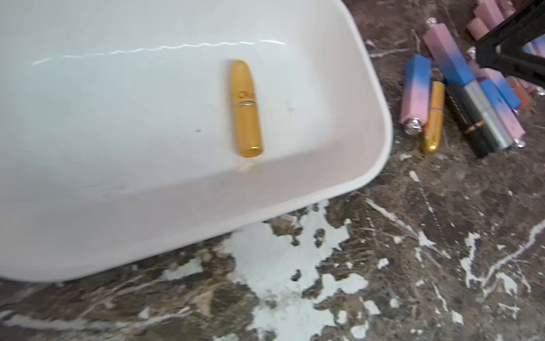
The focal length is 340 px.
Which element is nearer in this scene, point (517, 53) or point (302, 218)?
point (517, 53)

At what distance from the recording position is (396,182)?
298 mm

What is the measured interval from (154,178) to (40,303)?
8.8 cm

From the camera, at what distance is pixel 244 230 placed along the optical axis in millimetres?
257

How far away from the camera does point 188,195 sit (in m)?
0.254

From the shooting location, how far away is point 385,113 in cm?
23.8

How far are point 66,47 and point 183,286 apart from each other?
0.168 meters

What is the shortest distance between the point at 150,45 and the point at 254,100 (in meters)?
0.084

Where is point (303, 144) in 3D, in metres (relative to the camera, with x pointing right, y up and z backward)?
(0.028, 0.020, -0.287)

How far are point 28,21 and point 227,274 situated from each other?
188mm

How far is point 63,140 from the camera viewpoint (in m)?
0.248

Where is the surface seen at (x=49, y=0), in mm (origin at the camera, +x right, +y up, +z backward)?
(-127, 94, -233)

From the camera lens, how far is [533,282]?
29.6cm

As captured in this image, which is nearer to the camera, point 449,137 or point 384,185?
point 384,185

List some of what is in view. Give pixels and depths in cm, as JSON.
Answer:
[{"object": "white storage box", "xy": [372, 93], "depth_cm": 24.8}, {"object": "gold lipstick", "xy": [246, 109], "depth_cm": 26.7}]

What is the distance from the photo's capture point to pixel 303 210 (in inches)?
10.72

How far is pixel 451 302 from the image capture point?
10.75 inches

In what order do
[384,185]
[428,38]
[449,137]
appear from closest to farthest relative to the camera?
[384,185] → [449,137] → [428,38]
